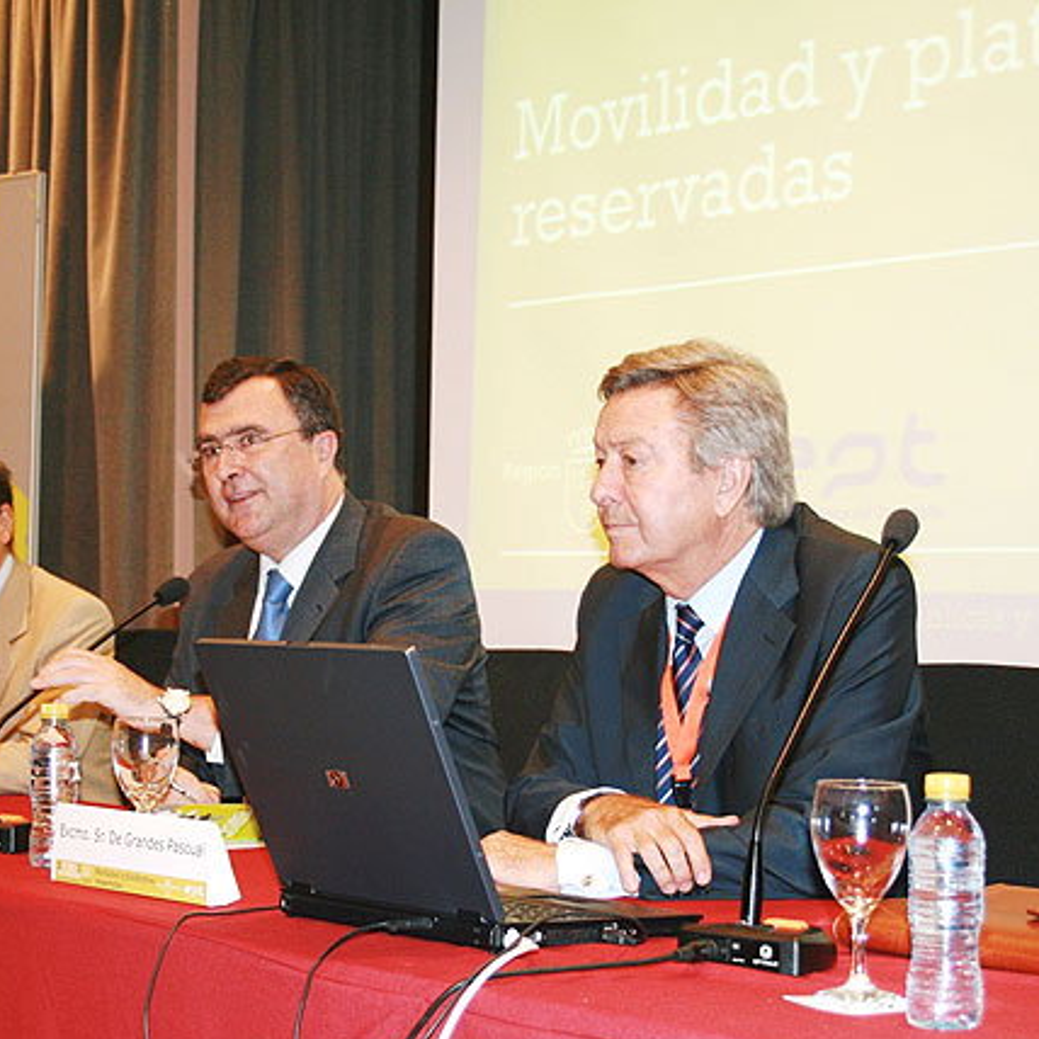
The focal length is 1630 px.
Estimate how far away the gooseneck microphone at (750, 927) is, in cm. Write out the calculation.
Opposite edges: (909, 509), (682, 960)
Actual size parallel to the image plane ≈ 42.2 cm
Size in the image = √((909 - 682)² + (960 - 509)²) = 505 px
Distance = focal length · actual size / size in the image = 1630 · 42.2 / 505 = 136.2 cm
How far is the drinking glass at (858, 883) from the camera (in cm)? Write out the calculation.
Opposite edges: (861, 779), (861, 1016)
Actual size parallel to the image plane ≈ 18.4 cm
Size in the image = 1016 - 779 = 237 px
Distance = focal length · actual size / size in the image = 1630 · 18.4 / 237 = 126.5 cm
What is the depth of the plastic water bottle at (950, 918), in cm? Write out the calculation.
Opposite edges: (947, 773), (944, 1032)
Actual size parallel to the image plane ≈ 19.2 cm
Size in the image = √((947 - 944)² + (1032 - 773)²) = 259 px
Distance = focal length · actual size / size in the image = 1630 · 19.2 / 259 = 120.8 cm
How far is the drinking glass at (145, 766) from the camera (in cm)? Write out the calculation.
Opposite edges: (145, 723), (145, 813)
Actual size parallel to the image plane ≈ 10.7 cm
Size in the image = 813 - 723 = 90 px
Distance = focal length · actual size / size in the image = 1630 · 10.7 / 90 = 193.8 cm
